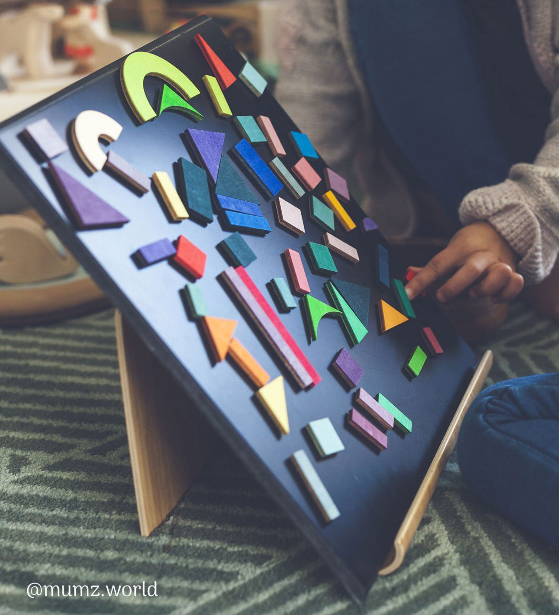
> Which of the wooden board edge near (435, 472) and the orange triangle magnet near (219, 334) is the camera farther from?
wooden board edge
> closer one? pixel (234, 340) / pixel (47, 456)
pixel (234, 340)
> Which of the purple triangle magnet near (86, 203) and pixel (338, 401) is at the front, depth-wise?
purple triangle magnet near (86, 203)
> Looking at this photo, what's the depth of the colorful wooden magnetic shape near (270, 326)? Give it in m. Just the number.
0.705
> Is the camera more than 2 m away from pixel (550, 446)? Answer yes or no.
No.
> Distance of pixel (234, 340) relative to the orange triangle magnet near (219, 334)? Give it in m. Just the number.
0.017
